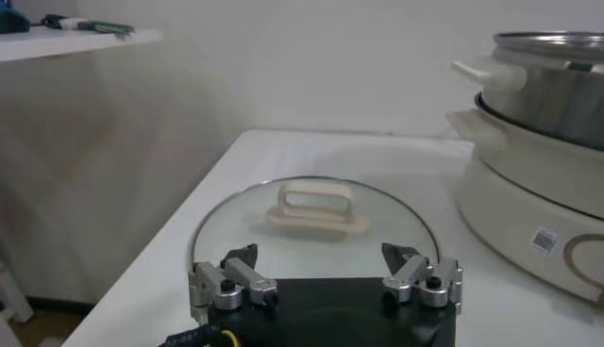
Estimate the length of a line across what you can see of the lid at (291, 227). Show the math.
True span ≈ 28.2 cm
Edges: (198, 227), (427, 227)
Span in the image = 427 - 198 = 229 px
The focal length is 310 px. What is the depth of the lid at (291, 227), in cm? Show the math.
Distance = focal length * true span / span in the image = 310 * 28.2 / 229 = 38.2 cm
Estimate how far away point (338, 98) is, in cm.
65.6
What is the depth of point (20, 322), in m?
1.074
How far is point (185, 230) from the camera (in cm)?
38.1
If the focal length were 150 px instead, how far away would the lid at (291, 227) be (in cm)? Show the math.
Distance = focal length * true span / span in the image = 150 * 28.2 / 229 = 18.5 cm
